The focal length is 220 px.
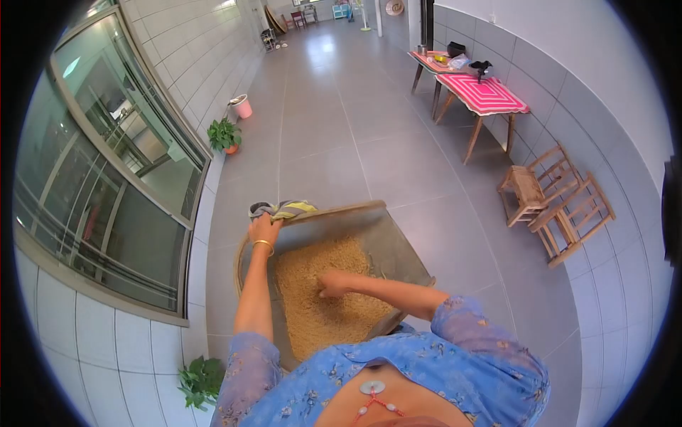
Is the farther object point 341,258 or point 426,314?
point 341,258

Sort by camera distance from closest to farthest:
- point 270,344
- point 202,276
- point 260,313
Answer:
point 270,344 < point 260,313 < point 202,276

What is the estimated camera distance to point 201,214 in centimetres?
177.3

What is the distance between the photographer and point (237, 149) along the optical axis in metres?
2.365

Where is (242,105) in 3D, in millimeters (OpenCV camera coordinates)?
(-1554, -1596, 2738)

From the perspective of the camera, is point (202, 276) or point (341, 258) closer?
point (341, 258)

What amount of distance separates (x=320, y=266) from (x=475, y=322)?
1.731ft

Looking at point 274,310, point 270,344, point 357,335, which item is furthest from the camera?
point 274,310

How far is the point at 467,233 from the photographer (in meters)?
1.507

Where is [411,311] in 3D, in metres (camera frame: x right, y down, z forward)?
(0.127, 0.194, 0.384)

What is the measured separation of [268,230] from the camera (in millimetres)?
543

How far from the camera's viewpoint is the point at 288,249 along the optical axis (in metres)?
0.720

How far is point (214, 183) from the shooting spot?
2.083 m

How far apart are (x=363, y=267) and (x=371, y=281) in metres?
0.220

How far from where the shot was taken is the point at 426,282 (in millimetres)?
545

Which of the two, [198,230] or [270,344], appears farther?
[198,230]

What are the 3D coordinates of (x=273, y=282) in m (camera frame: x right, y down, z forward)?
(-0.231, 0.223, 0.646)

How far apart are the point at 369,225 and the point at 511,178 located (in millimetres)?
1510

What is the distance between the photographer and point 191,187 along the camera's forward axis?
1.887 metres

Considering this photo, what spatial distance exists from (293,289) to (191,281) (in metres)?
1.380

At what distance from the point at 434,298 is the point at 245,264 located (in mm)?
492

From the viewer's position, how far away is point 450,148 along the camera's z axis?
1902mm

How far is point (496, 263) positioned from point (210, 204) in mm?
2619
